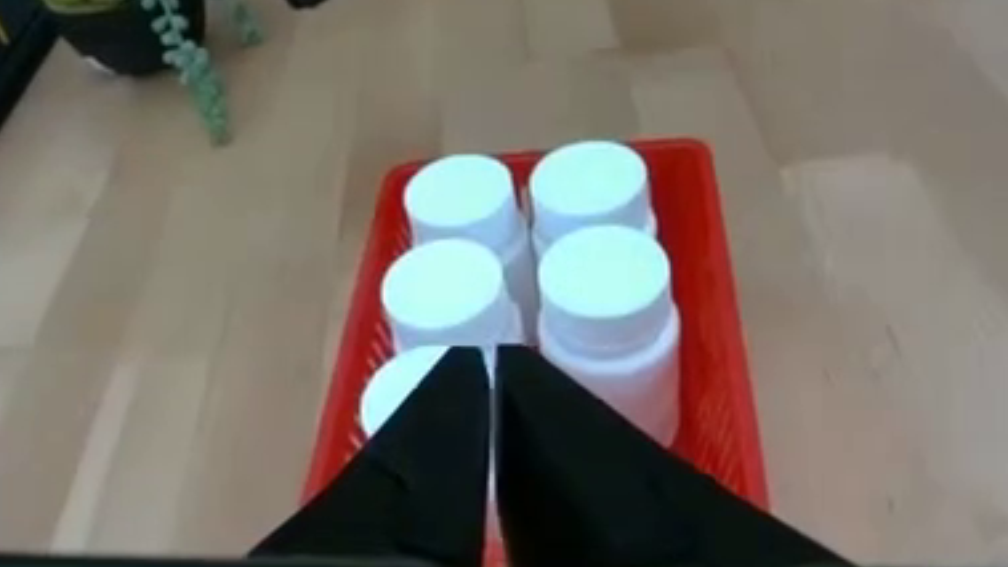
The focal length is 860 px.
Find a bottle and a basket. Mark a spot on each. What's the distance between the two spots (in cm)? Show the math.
Bottle: at (607, 326), depth: about 22.5 cm
Basket: at (722, 424), depth: about 23.2 cm
Gap across the image: about 4.3 cm
Depth gap = 23.2 - 22.5 = 0.7 cm
Distance = sqrt(gap across the image^2 + depth gap^2) = sqrt(4.3^2 + 0.7^2) = 4.4 cm
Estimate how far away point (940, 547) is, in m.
0.24
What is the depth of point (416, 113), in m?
0.45
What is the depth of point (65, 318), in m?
0.40
